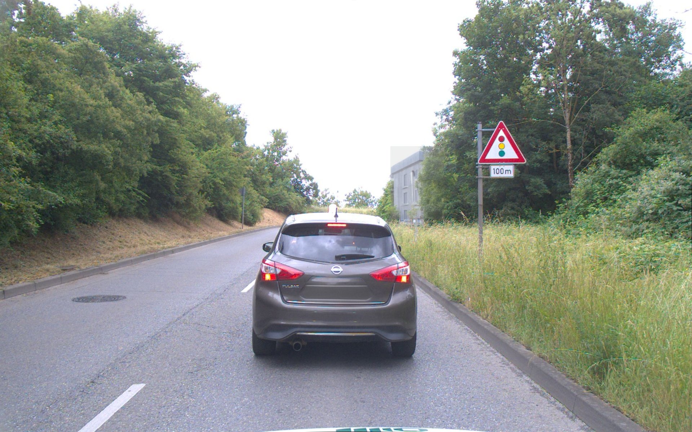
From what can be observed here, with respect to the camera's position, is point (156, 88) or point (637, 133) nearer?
point (637, 133)

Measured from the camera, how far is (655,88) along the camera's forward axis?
3186 cm

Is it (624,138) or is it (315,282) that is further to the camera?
(624,138)

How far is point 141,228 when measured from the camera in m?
23.9

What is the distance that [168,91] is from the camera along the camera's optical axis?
25.9 metres

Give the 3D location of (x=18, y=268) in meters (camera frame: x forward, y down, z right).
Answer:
(12.72, 1.18, -7.27)

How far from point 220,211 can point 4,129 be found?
1181 inches

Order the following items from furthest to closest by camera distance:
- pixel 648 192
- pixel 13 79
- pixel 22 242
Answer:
pixel 648 192 > pixel 22 242 > pixel 13 79

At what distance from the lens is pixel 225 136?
36.3 m

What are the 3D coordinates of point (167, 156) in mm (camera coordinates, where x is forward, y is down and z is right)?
(26957, -2468, -8511)

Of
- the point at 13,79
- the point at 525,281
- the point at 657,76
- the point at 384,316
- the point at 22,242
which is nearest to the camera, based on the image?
the point at 384,316

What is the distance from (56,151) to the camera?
45.0ft

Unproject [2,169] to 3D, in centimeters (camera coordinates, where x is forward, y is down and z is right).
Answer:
(1145, -81, -687)

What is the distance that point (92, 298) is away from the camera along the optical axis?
1002cm

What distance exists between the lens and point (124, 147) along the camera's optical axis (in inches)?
653

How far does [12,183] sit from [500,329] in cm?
993

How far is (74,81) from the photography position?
53.1 feet

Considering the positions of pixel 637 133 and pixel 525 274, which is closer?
pixel 525 274

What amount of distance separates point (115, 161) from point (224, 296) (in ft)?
23.7

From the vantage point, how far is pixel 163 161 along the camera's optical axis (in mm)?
27521

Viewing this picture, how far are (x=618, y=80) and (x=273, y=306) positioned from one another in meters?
32.2

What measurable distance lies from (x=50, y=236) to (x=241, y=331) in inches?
442

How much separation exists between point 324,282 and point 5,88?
993cm
